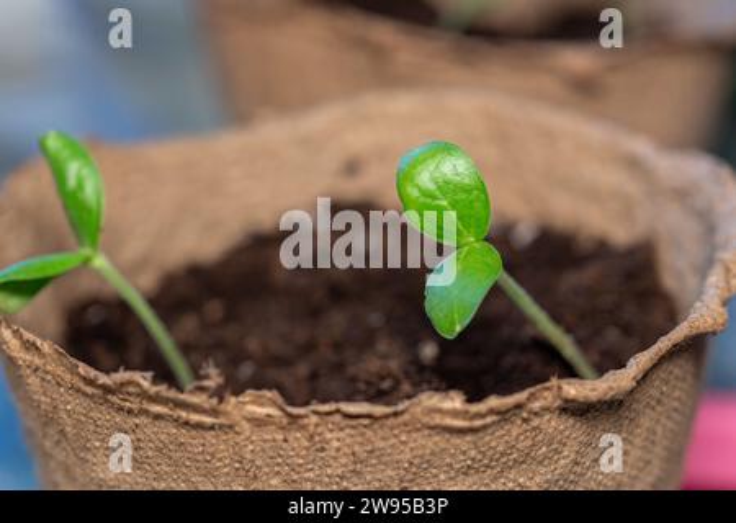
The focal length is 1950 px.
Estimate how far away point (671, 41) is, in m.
0.350
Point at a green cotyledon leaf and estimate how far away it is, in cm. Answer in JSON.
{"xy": [76, 185], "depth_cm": 24.1}
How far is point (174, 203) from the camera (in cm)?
30.0
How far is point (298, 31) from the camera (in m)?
0.356
